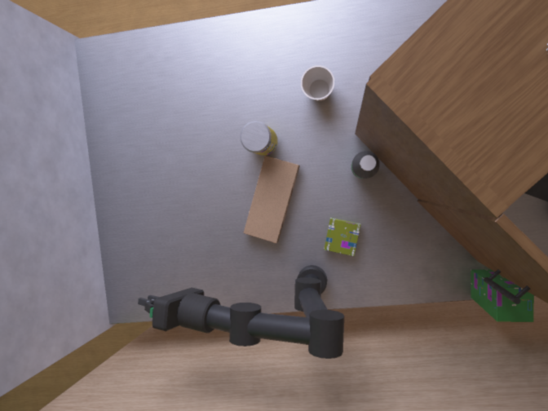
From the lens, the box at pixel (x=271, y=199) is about 108 centimetres away.
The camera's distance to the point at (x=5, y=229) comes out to 89 centimetres.
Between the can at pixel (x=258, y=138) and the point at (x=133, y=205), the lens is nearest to the can at pixel (x=258, y=138).
